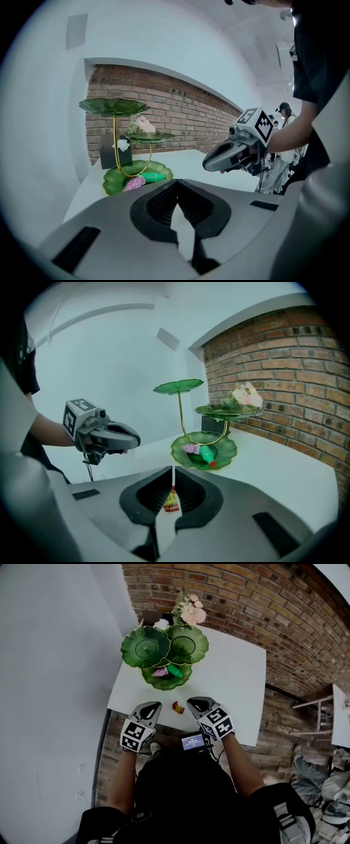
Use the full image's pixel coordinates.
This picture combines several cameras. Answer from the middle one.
If you measured from the camera, would the spot at pixel (211, 398) or the packet at (171, 500) be closer? Reply in plain English. Of the packet at (171, 500) and the spot at pixel (211, 398), the one nearer the lens is the packet at (171, 500).
distance camera the spot at pixel (220, 450)
Reply in plain English. Along the camera's viewing axis, the spot at pixel (220, 450) is 0.289 m out.
Less than 1.5 m from the camera: is that where the spot at pixel (143, 387) is? (yes/no) Yes
Tell me the distance from the camera to the spot at pixel (121, 399). Reply in plain English. By my estimate, the spot at pixel (121, 399) is 0.600 m from the camera.
Ranking the spot at pixel (217, 473) and the spot at pixel (130, 416) by distance from the camera, which comes out farther? Reply in plain English. Between the spot at pixel (217, 473) and the spot at pixel (130, 416), the greater distance from the camera belongs to the spot at pixel (130, 416).
The spot at pixel (159, 443) is how far from the camera? Reply in plain English. The distance between the lens and the spot at pixel (159, 443) is 0.459 m.
